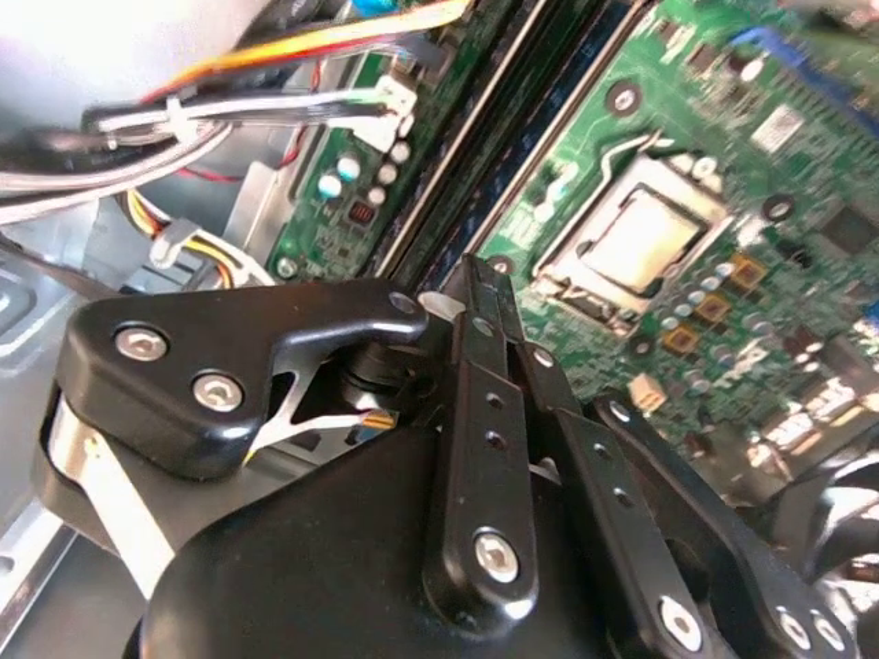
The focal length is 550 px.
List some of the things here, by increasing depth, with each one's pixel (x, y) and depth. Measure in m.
multicolored power cable: [319, 43], 0.129 m
white cable connector: [379, 133], 0.166 m
green computer motherboard: [694, 232], 0.203 m

